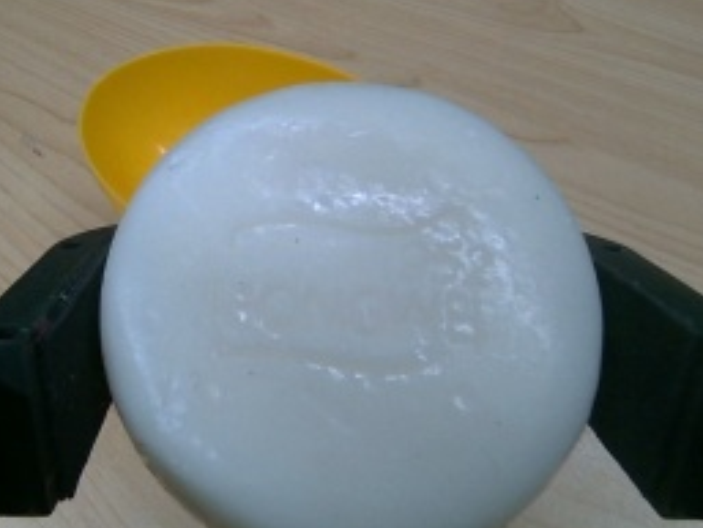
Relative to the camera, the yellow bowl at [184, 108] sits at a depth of 20.3 centimeters.
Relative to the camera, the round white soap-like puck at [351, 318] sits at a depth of 7.0 centimeters.
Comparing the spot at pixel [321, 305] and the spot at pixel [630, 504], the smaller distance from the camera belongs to the spot at pixel [321, 305].
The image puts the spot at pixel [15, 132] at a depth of 25.1 centimeters.
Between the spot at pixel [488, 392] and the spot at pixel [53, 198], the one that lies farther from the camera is the spot at pixel [53, 198].
